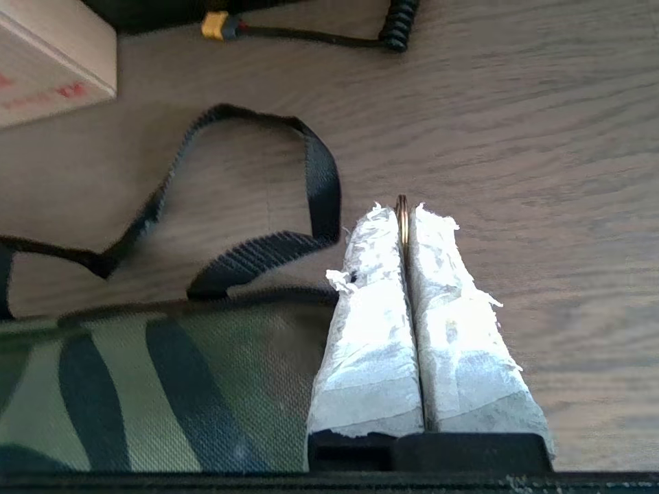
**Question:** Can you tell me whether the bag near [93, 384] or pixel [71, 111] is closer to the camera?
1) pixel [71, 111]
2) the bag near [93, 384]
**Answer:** 2

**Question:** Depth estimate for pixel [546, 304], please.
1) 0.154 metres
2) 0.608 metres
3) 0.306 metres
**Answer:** 3

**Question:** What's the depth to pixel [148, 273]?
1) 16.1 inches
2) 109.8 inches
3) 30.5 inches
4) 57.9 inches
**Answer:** 1

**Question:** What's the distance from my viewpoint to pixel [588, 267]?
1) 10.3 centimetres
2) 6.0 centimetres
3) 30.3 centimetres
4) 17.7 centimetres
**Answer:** 3

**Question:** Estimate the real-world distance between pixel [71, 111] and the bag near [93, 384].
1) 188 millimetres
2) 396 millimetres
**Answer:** 2

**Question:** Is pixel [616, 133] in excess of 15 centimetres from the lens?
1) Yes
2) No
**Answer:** 1

